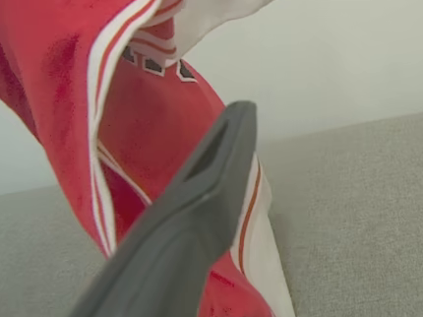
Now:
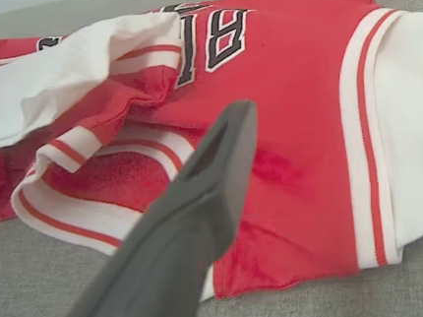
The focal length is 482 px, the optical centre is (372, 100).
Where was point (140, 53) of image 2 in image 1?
hidden
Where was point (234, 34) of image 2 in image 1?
hidden
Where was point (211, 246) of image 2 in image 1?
on the gripper
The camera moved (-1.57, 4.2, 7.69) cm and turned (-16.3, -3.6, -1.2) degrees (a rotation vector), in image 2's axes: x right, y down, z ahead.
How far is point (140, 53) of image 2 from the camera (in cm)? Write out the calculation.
In image 1: hidden, so can't triangulate
Depth by eye ≈ 24.7 cm
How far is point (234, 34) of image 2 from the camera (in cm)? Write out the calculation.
In image 1: hidden, so can't triangulate
Depth by eye ≈ 29.6 cm
